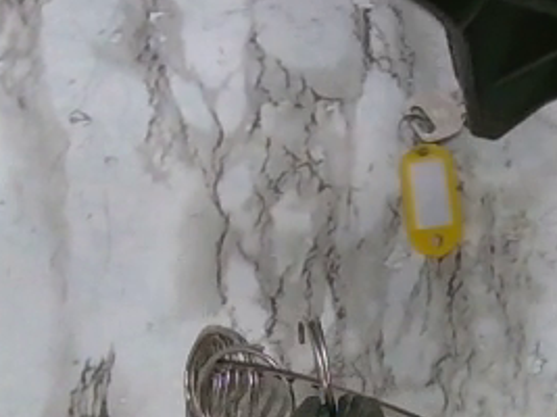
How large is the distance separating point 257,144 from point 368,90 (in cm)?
5.3

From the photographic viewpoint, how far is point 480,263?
0.322m

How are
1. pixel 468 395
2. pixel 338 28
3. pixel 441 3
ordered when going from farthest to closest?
1. pixel 338 28
2. pixel 468 395
3. pixel 441 3

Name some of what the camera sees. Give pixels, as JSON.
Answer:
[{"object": "keyring", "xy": [240, 388]}]

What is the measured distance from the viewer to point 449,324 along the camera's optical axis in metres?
0.312

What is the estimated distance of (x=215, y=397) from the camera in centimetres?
30.5

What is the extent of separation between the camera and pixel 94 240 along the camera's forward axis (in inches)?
13.21

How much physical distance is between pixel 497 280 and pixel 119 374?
0.151 meters

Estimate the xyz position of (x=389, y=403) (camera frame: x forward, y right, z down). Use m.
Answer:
(0.302, 0.042, 0.074)

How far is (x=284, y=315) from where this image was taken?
318 mm

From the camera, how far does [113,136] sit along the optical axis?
1.162 ft

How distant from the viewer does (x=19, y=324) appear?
32.3 centimetres

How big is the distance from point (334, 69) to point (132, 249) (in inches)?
4.53

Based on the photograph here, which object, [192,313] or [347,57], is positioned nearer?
[192,313]

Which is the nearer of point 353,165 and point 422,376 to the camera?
point 422,376

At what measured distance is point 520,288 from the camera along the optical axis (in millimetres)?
316

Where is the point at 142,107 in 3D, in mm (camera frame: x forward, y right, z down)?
(359, -56, -41)

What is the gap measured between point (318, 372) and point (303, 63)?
136 mm
